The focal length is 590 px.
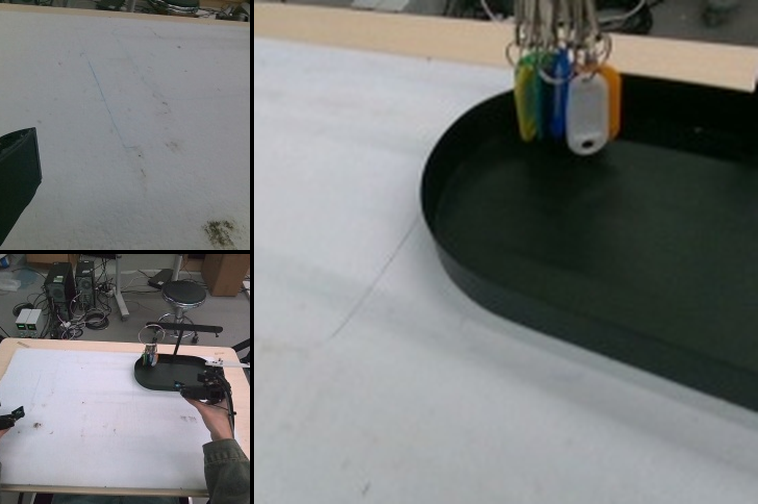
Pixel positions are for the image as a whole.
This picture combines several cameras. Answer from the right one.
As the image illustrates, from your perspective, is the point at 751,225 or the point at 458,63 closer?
the point at 751,225

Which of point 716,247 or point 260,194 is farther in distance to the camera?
point 260,194

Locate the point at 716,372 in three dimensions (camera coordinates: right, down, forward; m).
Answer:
(0.078, 0.046, 0.236)

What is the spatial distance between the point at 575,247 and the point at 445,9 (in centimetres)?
154.9

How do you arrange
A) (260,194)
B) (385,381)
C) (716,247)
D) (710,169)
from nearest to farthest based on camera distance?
(385,381) → (716,247) → (710,169) → (260,194)

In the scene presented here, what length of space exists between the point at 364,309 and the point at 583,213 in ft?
0.412

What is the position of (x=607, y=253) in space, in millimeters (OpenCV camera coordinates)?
(49, 1, 300)

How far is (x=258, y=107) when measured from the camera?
423mm

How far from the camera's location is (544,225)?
1.036 ft

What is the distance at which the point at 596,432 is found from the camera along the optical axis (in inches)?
9.73

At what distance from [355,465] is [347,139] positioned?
218 millimetres

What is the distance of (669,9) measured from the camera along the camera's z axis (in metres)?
1.586

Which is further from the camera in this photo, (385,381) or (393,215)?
(393,215)

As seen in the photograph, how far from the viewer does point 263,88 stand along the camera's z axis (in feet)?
1.436

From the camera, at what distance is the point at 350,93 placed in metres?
0.415

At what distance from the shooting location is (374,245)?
0.320 metres

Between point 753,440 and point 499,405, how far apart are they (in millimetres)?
99

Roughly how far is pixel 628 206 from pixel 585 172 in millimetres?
34

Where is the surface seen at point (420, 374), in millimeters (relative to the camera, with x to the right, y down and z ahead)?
(-40, 57, 271)

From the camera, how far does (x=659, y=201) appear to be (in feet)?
1.039

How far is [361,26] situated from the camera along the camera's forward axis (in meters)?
0.504

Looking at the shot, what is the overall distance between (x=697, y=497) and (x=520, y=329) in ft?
0.324

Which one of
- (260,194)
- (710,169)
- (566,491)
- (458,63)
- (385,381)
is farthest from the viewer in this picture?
(458,63)
